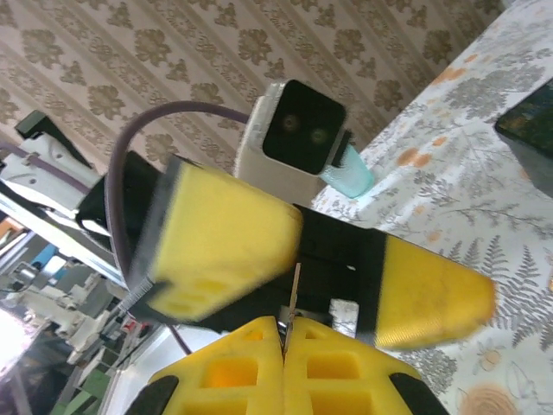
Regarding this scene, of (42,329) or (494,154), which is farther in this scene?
(42,329)

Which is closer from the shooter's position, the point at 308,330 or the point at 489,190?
the point at 308,330

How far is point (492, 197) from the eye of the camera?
369 millimetres

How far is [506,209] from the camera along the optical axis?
13.61 inches

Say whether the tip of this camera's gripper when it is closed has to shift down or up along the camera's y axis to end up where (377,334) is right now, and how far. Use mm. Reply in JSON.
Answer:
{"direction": "down", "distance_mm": 26}

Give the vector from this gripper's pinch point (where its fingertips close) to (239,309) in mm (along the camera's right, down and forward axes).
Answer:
(-19, 10, 59)

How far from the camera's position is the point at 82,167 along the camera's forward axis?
333 mm

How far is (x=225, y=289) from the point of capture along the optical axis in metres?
0.093

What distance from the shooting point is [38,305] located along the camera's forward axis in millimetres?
1161

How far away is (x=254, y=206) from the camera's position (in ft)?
0.283

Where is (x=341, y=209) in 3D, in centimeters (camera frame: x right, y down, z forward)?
(11.0, 0.4, 59.3)

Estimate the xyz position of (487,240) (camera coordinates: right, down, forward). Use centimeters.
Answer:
(21.1, 3.4, 33.8)

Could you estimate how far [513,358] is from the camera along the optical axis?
0.256 m

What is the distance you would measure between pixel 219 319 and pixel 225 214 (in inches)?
3.07

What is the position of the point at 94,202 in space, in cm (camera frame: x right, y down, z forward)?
(-11.0, -0.3, 20.1)

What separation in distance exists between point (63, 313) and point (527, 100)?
4.608 ft

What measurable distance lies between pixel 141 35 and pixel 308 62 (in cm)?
32.9

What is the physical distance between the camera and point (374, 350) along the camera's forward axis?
72 millimetres

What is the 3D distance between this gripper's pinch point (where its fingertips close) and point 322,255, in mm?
90

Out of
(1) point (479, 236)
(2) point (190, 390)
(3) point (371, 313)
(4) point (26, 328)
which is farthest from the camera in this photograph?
(4) point (26, 328)

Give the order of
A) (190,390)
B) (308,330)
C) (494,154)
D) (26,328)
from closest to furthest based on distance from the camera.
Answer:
(190,390), (308,330), (494,154), (26,328)

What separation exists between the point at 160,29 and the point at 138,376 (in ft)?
2.410

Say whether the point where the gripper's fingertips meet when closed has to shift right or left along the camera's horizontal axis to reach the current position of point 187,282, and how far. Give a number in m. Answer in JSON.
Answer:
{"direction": "left", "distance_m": 0.025}

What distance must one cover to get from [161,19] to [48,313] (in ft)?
3.543

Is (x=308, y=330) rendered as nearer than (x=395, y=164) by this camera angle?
Yes

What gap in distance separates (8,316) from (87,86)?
12.439 feet

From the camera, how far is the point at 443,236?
15.13 inches
